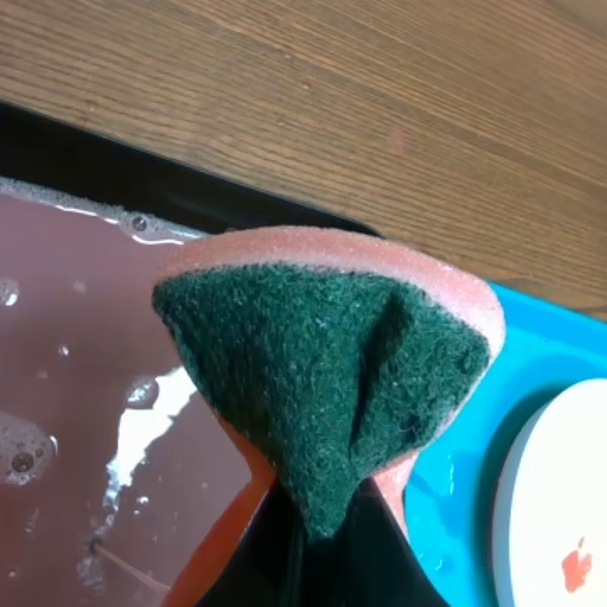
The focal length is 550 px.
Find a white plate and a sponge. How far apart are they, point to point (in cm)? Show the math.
White plate: pixel (601, 486), depth ≈ 32.1 cm
Sponge: pixel (339, 336), depth ≈ 7.6 cm
Offset across the image ≈ 19.2 cm
Depth offset = 32.1 - 7.6 = 24.5 cm
Total distance = √(offset across the image² + depth offset²) = √(19.2² + 24.5²) = 31.1 cm
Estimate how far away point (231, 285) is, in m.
0.08
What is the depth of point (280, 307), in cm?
7.5
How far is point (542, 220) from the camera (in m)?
0.36
